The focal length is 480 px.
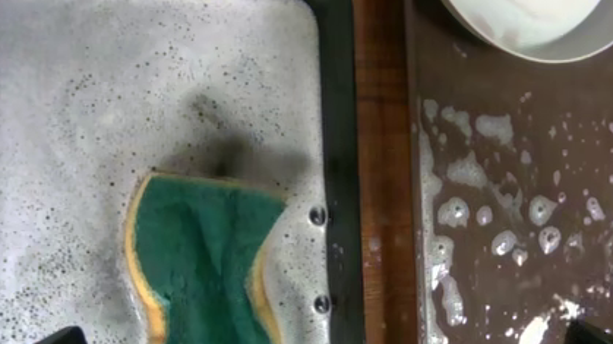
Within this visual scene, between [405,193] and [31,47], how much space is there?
20.1 centimetres

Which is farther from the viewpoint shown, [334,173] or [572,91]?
[572,91]

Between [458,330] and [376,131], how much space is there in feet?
0.42

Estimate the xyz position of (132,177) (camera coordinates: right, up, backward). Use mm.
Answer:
(-83, -3, -231)

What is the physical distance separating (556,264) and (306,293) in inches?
6.60

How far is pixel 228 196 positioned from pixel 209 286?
4.1cm

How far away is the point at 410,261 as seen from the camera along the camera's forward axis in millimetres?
267

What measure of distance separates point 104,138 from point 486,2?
0.775 feet

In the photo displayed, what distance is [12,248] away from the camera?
0.707 feet

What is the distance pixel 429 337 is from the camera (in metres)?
0.27

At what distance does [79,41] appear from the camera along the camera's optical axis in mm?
229

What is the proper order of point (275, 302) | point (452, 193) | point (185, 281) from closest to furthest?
1. point (185, 281)
2. point (275, 302)
3. point (452, 193)

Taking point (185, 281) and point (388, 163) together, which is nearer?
point (185, 281)

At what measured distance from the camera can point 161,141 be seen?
235 mm

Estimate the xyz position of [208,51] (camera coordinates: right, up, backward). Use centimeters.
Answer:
(-4.9, 6.0, -24.4)

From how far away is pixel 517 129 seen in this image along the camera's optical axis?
0.967 feet

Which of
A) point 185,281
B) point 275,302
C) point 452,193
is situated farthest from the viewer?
point 452,193

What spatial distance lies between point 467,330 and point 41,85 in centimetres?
25.9

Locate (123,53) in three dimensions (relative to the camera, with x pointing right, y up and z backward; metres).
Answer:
(-0.087, 0.057, -0.234)

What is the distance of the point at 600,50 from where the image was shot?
31.8cm

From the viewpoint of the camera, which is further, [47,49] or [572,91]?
[572,91]

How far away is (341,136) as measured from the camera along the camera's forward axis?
0.807 ft

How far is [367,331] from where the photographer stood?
258 mm
